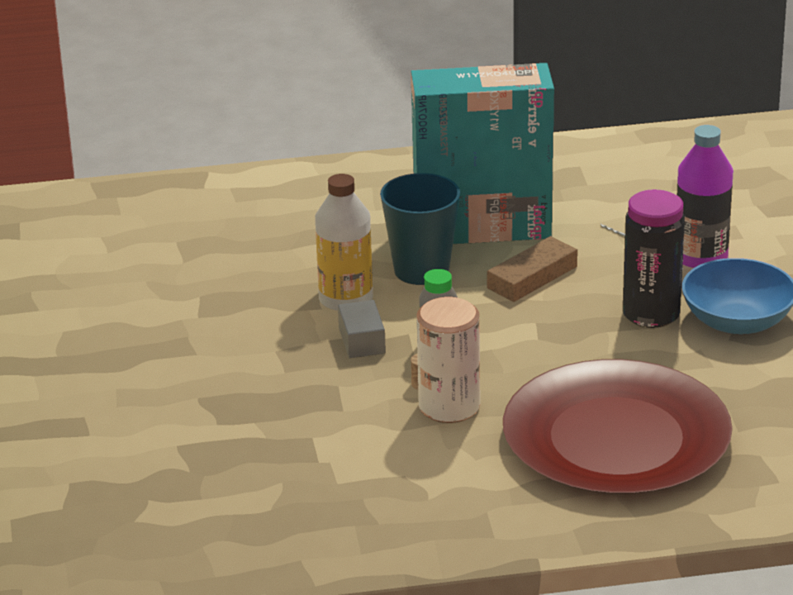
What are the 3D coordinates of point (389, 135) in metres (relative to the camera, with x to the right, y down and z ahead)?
(-0.014, -0.326, 4.814)

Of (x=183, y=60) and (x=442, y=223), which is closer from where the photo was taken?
(x=442, y=223)

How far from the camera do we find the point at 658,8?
4.248 metres

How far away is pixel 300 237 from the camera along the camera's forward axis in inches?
113.41

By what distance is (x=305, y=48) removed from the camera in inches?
202.69

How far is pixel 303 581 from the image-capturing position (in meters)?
2.336

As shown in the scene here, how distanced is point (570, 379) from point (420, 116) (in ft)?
1.243

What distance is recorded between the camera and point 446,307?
2519mm

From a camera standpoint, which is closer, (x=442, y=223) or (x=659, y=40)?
(x=442, y=223)

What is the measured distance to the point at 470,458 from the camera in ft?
8.197

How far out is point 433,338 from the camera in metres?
2.494

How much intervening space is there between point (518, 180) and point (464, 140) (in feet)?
0.281

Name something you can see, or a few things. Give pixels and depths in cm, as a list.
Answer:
- can (448,359): 250.3 cm
- box (532,268): 276.1 cm

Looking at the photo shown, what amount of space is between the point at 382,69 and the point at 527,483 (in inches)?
105.85

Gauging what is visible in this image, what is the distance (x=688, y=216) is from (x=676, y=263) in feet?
0.424

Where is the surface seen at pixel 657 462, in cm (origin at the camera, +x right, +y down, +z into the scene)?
(27.0, 17.0, 247.8)

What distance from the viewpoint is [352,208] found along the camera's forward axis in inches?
105.77

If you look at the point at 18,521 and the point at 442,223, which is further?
the point at 442,223
